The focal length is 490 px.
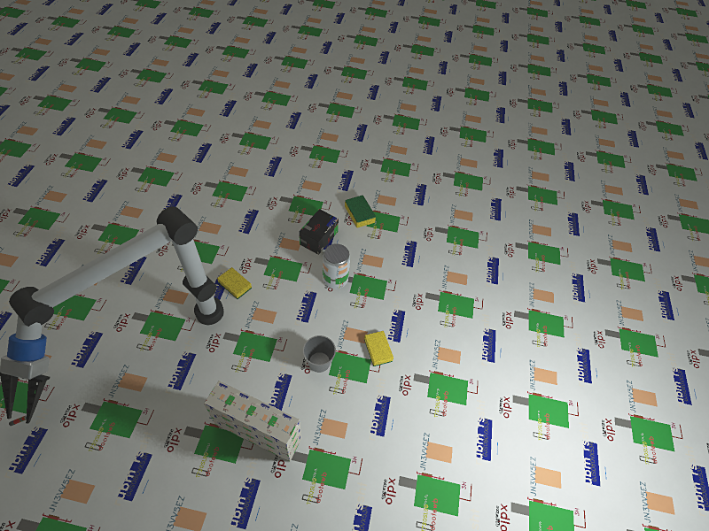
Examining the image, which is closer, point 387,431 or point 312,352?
point 387,431

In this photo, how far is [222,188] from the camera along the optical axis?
176.1 cm

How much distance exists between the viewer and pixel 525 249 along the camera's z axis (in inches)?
66.19

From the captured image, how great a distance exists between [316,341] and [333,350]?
5.8 cm

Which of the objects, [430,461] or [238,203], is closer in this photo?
[430,461]

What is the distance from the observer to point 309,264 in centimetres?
159.0

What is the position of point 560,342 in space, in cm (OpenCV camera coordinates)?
(62.6, 23.6, 147.6)

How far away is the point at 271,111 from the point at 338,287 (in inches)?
36.08

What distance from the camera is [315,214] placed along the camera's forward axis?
1619 millimetres

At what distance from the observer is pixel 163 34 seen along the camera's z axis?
231.2 cm

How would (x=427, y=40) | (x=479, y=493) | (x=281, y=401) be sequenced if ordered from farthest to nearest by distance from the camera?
(x=427, y=40)
(x=281, y=401)
(x=479, y=493)

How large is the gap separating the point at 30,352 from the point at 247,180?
0.935 m

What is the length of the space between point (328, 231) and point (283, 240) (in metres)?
0.166

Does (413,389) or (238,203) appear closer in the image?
(413,389)

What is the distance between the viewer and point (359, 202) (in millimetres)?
1715

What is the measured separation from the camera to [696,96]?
2275mm

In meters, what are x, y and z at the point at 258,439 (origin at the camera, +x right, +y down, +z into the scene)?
(-0.235, 0.426, 1.188)

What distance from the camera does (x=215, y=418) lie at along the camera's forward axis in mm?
1211

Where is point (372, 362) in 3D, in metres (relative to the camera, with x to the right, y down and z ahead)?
(0.052, 0.278, 1.391)

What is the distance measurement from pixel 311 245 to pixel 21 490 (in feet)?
3.248

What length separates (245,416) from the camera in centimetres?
113.1

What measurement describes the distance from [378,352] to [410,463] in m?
0.306

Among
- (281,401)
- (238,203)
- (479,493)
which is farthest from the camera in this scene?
(238,203)
